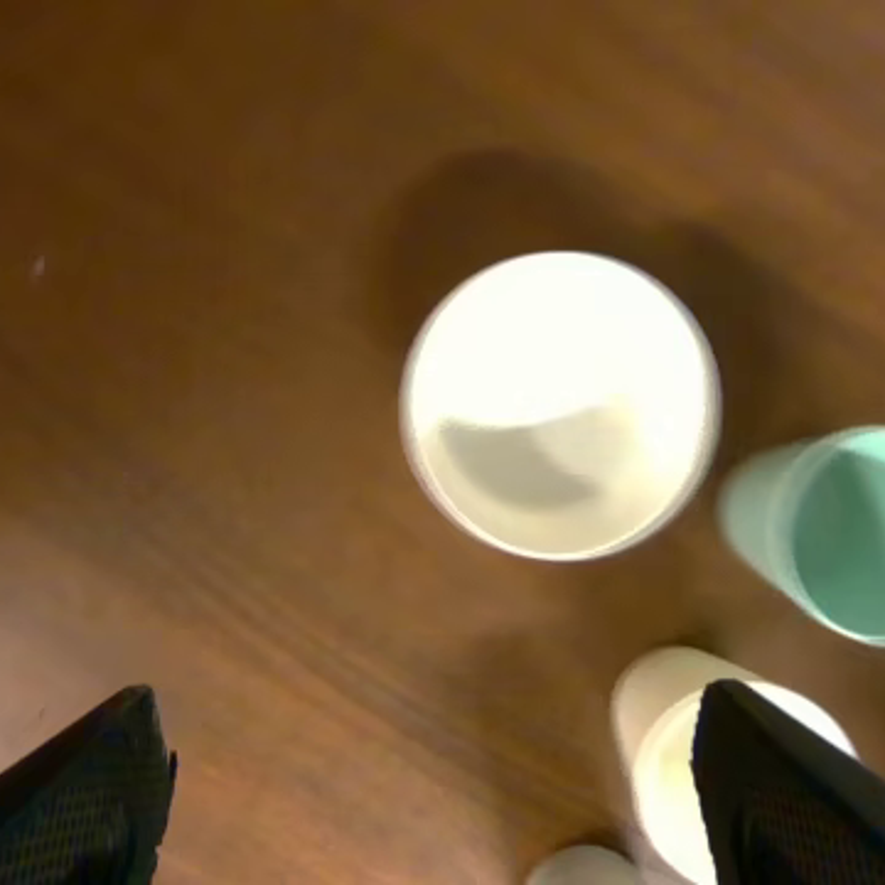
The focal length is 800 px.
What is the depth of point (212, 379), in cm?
35.8
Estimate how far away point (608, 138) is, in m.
0.359
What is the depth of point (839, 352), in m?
0.363
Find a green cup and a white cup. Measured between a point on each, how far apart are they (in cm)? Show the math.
Green cup: pixel (861, 512), depth: about 34.1 cm
White cup: pixel (561, 394), depth: about 36.0 cm
Difference across the image: about 13.7 cm
Depth difference = 36.0 - 34.1 = 1.9 cm
Straight-line distance = sqrt(difference across the image^2 + depth difference^2) = sqrt(13.7^2 + 1.9^2) = 13.8 cm
